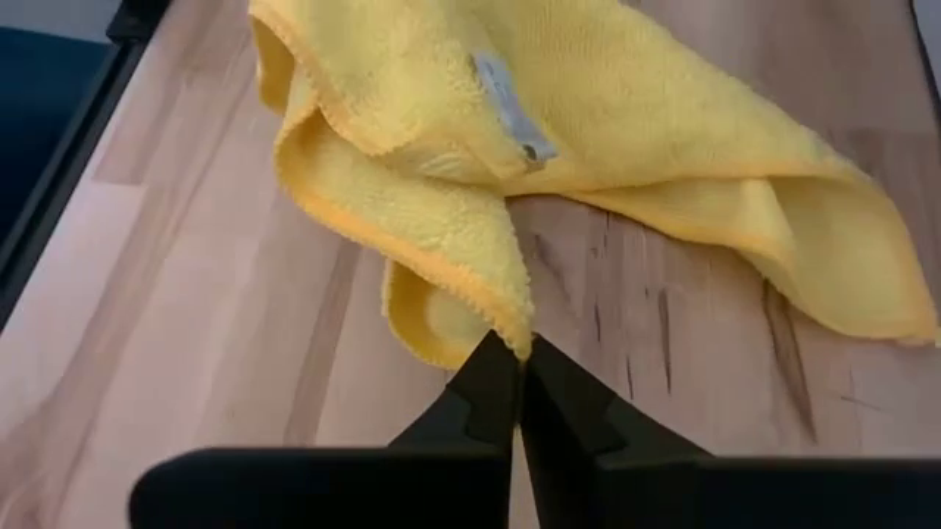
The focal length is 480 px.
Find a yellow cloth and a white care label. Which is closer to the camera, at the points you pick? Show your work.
Yellow cloth: pixel (687, 156), depth ≈ 15.8 cm
White care label: pixel (494, 75), depth ≈ 11.8 cm
Comparison: 11.8 < 15.8
Closer: white care label
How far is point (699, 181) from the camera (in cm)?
16.6
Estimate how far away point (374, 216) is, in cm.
11.4
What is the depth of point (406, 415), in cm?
16.7
